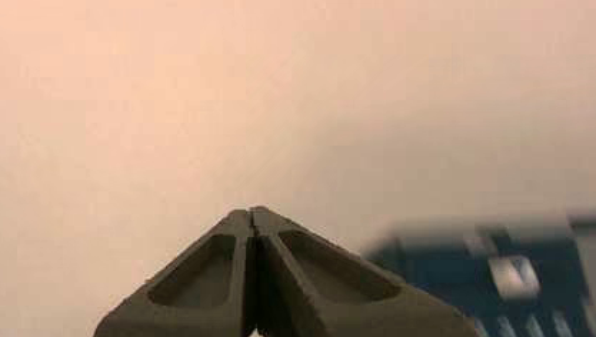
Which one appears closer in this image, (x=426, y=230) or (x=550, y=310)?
(x=550, y=310)

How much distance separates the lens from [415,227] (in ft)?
1.495

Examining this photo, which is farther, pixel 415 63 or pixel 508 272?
pixel 415 63

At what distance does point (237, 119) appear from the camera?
46.6 centimetres

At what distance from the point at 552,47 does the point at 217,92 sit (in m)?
0.276

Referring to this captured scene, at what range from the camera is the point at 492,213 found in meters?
0.469

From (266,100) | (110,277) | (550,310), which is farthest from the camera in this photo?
(266,100)

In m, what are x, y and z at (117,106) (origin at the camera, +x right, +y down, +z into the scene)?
(-0.137, -0.047, 0.456)

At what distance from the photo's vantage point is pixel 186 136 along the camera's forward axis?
45.6 cm

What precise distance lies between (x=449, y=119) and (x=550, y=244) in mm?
147

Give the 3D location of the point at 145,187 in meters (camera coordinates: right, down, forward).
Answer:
(-0.110, 0.014, 0.436)

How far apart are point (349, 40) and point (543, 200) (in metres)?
0.187

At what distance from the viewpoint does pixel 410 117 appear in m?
0.488

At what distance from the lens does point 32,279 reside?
0.401 metres

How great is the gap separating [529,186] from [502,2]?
165 mm

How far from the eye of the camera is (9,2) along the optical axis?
1.558 feet

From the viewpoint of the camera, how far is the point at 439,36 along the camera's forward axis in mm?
521

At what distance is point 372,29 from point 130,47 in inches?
7.75

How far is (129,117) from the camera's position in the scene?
17.87 inches

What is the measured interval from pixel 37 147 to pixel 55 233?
67 mm

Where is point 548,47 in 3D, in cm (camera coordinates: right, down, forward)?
(20.1, -9.9, 53.0)

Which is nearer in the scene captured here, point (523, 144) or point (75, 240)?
point (75, 240)

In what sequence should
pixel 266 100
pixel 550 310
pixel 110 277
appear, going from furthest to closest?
pixel 266 100 → pixel 110 277 → pixel 550 310
